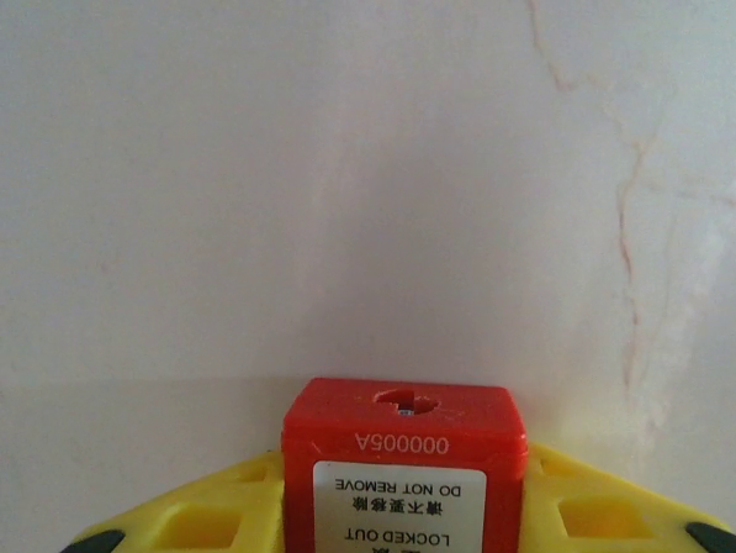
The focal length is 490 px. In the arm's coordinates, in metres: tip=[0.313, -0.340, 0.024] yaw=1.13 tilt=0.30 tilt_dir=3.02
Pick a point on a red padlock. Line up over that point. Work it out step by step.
Red padlock: at (401, 475)
Going straight down, the gripper lands at: (403, 476)
Error right in the image ≈ 0.002 m
Error up in the image ≈ 0.011 m
Image right, in the arm's axes = (cos(yaw), sin(yaw)) = (cos(1.13), sin(1.13)) = (0.427, 0.904)
Image up, in the arm's axes = (-sin(yaw), cos(yaw)) = (-0.904, 0.427)
Move = error right × image right + error up × image up = 0.002 × (0.427, 0.904) + 0.011 × (-0.904, 0.427) = (-0.009, 0.007) m
Target = tip + move = (0.313, -0.340) + (-0.009, 0.007) = (0.304, -0.333) m
Distance to move = √((-0.009)² + 0.007²) = 0.011 m
Lined up to begin with (within 0.02 m)? 0.011 < 0.02, so yes
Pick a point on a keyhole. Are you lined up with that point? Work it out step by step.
Keyhole: at (412, 401)
Going straight down, the gripper lands at: (403, 476)
Error right in the image ≈ 0.002 m
Error up in the image ≈ 0.017 m
Image right, in the arm's axes = (cos(yaw), sin(yaw)) = (cos(1.13), sin(1.13)) = (0.427, 0.904)
Image up, in the arm's axes = (-sin(yaw), cos(yaw)) = (-0.904, 0.427)
Move = error right × image right + error up × image up = 0.002 × (0.427, 0.904) + 0.017 × (-0.904, 0.427) = (-0.015, 0.009) m
Target = tip + move = (0.313, -0.340) + (-0.015, 0.009) = (0.298, -0.331) m
Distance to move = √((-0.015)² + 0.009²) = 0.017 m
Lined up (within 0.02 m)? 0.017 < 0.02, so yes
